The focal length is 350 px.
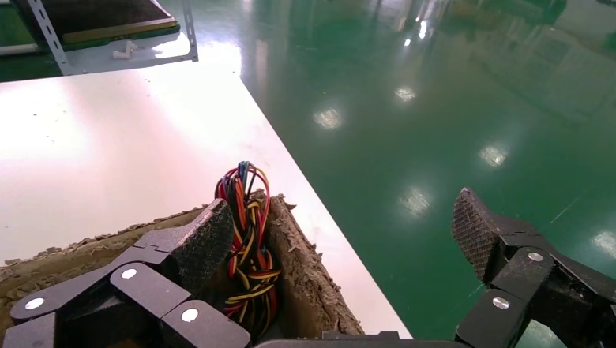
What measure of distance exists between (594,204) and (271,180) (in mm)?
1782

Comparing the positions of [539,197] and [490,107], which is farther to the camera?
[490,107]

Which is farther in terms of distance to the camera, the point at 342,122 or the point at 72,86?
the point at 342,122

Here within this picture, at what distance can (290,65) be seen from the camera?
2332 millimetres

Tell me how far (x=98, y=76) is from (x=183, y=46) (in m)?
0.747

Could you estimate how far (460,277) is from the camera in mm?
1319

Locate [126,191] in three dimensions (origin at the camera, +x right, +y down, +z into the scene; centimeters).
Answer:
(-31.1, 3.0, 59.8)

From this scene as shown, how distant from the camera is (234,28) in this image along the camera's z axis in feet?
8.672

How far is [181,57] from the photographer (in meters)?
1.430

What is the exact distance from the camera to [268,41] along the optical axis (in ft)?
8.349

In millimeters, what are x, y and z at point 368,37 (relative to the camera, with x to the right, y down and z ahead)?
(479, -1080, 2710)

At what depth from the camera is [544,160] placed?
1.847m

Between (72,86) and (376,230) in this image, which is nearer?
(72,86)

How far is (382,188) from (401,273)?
1.420 feet

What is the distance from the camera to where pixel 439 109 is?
82.79 inches

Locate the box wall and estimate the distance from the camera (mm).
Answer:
[304,283], 223 mm

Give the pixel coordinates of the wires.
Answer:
(249, 244)

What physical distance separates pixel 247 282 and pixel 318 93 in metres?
1.978

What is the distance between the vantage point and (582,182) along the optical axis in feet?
5.722

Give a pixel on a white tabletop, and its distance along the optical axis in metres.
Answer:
(99,149), 0.660 metres
